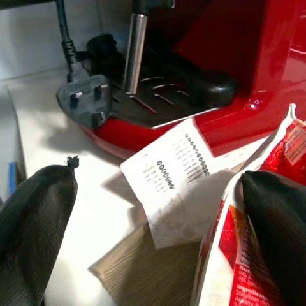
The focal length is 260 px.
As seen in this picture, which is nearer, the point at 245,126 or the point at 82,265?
the point at 82,265

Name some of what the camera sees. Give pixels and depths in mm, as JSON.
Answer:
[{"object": "carton", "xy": [221, 245], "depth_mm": 86}, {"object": "black plug", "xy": [82, 98], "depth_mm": 202}]

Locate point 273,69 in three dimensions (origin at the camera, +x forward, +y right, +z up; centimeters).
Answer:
(22.3, 10.1, 7.0)

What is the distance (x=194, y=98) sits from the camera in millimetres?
245

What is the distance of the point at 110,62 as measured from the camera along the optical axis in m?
0.32

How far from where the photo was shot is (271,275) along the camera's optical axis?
0.08 m

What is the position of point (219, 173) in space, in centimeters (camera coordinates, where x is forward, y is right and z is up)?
(20.4, 5.1, -1.6)

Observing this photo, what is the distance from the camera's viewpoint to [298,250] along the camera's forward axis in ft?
0.22

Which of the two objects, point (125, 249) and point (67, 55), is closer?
point (125, 249)

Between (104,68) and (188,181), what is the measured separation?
0.655 feet

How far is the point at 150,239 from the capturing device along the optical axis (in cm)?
16.6

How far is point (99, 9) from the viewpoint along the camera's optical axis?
0.33m

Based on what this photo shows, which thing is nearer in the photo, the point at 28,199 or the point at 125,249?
the point at 28,199

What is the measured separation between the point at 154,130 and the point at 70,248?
0.11 metres

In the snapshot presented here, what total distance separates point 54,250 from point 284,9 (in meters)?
0.22

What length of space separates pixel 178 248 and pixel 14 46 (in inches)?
12.10

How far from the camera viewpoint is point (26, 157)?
0.847 ft

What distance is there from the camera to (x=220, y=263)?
0.09 m
